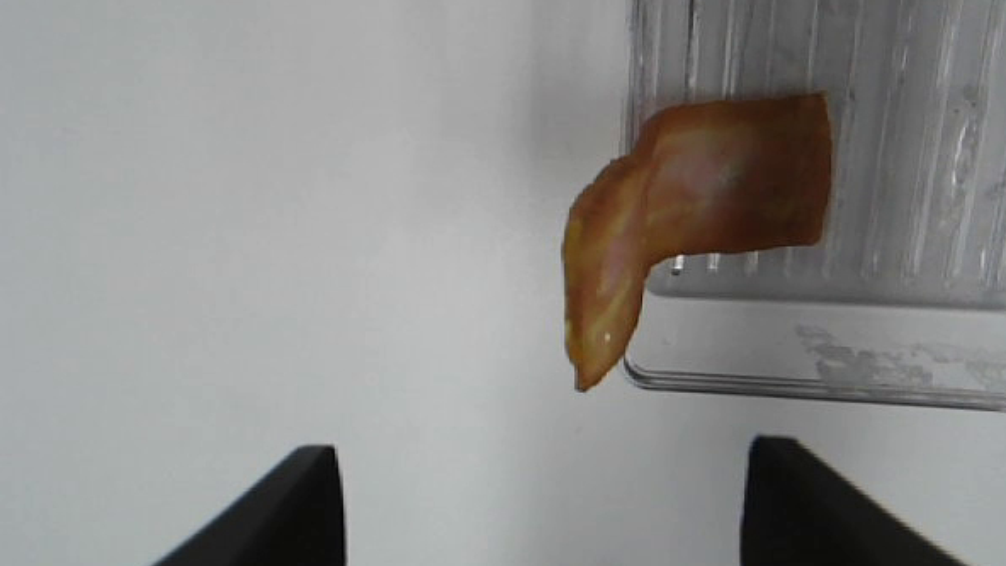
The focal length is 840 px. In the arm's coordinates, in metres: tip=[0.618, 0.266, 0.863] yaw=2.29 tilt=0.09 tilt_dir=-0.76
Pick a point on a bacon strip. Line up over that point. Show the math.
Bacon strip: pixel (721, 177)
Going straight down, the gripper lands at: (557, 354)
Offset right in the picture ~ 0.040 m
Offset up in the picture ~ 0.017 m
Picture right, in the arm's axes = (cos(yaw), sin(yaw)) = (cos(2.29), sin(2.29)) = (-0.659, 0.752)
Picture up, in the arm's axes = (-sin(yaw), cos(yaw)) = (-0.752, -0.659)
Move = offset right * picture right + offset up * picture up = 0.040 * (-0.659, 0.752) + 0.017 * (-0.752, -0.659) = (-0.039, 0.019) m
New position = tip + move = (0.618, 0.266) + (-0.039, 0.019) = (0.579, 0.285) m
Length of the move = sqrt((-0.039)**2 + 0.019**2) = 0.043 m
Lined up before the move (within 0.02 m)? 0.043 >= 0.02, so no
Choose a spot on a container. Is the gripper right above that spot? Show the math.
Container: pixel (937, 21)
Going straight down, the gripper lands at: (557, 354)
Offset right in the picture ~ 0.092 m
Offset up in the picture ~ 0.059 m
Picture right, in the arm's axes = (cos(yaw), sin(yaw)) = (cos(2.29), sin(2.29)) = (-0.659, 0.752)
Picture up, in the arm's axes = (-sin(yaw), cos(yaw)) = (-0.752, -0.659)
Move = offset right * picture right + offset up * picture up = 0.092 * (-0.659, 0.752) + 0.059 * (-0.752, -0.659) = (-0.105, 0.030) m
New position = tip + move = (0.618, 0.266) + (-0.105, 0.030) = (0.513, 0.296) m
Length of the move = sqrt((-0.105)**2 + 0.030**2) = 0.109 m
Lined up (within 0.02 m)? 0.109 >= 0.02, so no
